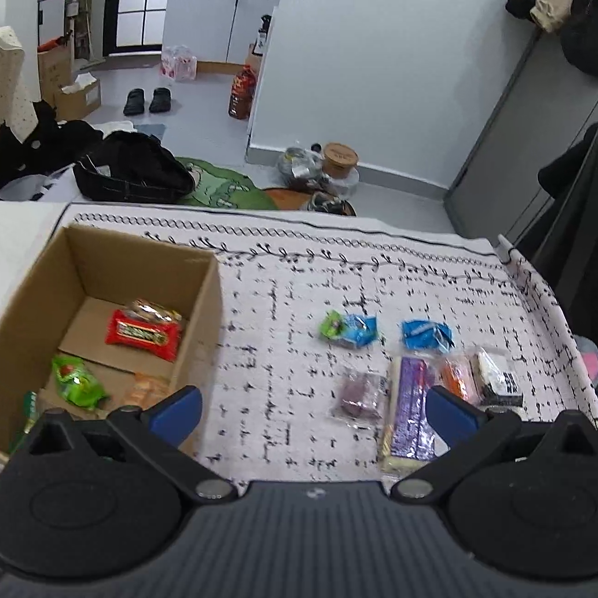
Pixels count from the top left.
Given the blue packet at pixel column 421, row 335 and the cardboard box at pixel column 89, row 273, the farther one from the lens is the blue packet.
From the blue packet at pixel column 421, row 335 to the cardboard box at pixel column 89, row 273 it is 34.9 centimeters.
Edge to edge, the blue packet at pixel column 421, row 335 spans 3.1 centimeters.
